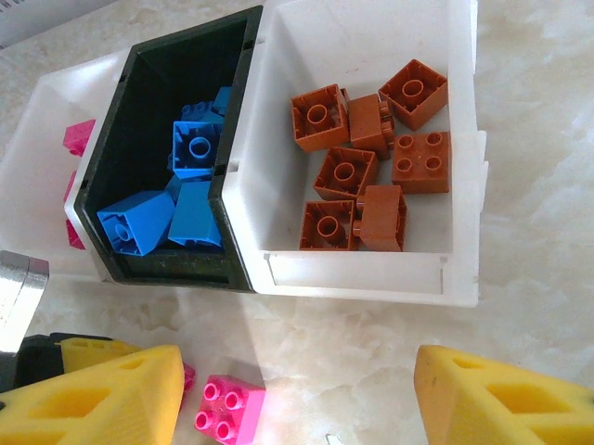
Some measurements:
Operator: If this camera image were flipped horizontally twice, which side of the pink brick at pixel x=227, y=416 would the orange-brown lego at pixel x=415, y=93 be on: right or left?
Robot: right
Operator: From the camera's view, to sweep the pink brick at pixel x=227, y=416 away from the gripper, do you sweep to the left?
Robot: yes
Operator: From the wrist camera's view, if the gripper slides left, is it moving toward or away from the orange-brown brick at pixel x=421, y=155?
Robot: away from
